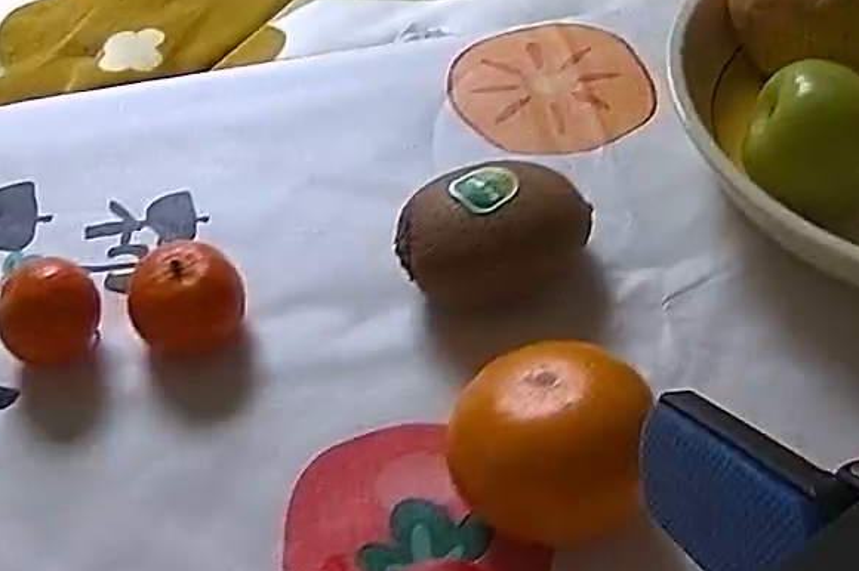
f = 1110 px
Question: Any idea how wide the kiwi at pixel 492,230 is?
A) 6.4 centimeters
B) 4.1 centimeters
Answer: A)

Question: Compute the norm of the vector from the kiwi at pixel 492,230 to the round green apple at pixel 821,142.
A) 11.3 centimeters
B) 18.3 centimeters
Answer: A)

Question: Find the depth of the kiwi at pixel 492,230.
A) 17.3 centimeters
B) 33.9 centimeters
Answer: B)

